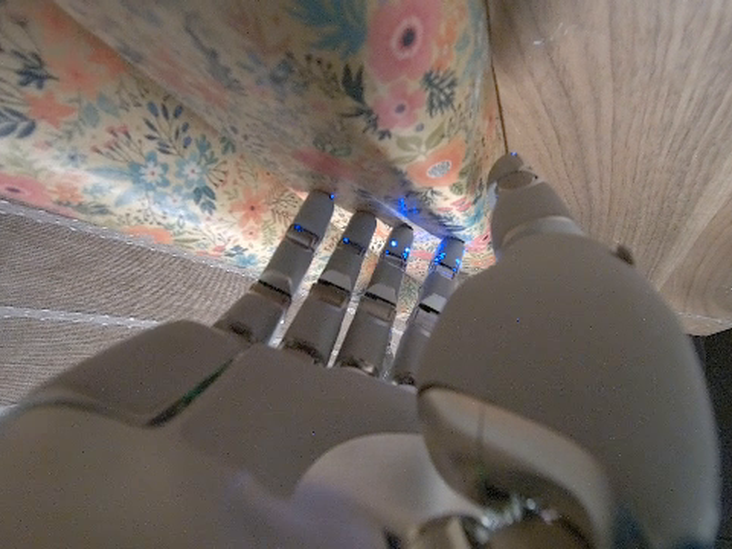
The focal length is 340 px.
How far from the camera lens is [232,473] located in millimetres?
55

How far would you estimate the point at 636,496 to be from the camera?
40mm

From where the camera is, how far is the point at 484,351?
5.1cm

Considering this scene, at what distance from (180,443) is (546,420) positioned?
2.24 inches

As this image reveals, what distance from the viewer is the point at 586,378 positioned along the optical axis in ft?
0.147

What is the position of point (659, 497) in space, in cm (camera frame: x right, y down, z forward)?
(3.8, 2.7, 4.0)

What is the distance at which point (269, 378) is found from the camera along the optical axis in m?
0.067

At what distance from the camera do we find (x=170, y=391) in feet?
0.206

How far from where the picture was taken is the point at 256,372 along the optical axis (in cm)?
6.8

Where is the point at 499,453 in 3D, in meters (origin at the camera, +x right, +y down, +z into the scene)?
(0.019, 0.024, 0.046)

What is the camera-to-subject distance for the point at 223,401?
63mm

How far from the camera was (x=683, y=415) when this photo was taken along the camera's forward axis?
0.142 ft

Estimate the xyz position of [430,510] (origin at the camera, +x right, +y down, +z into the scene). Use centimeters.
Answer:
(1.0, 3.4, 5.2)

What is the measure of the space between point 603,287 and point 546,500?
3.0 centimetres

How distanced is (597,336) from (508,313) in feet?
0.041
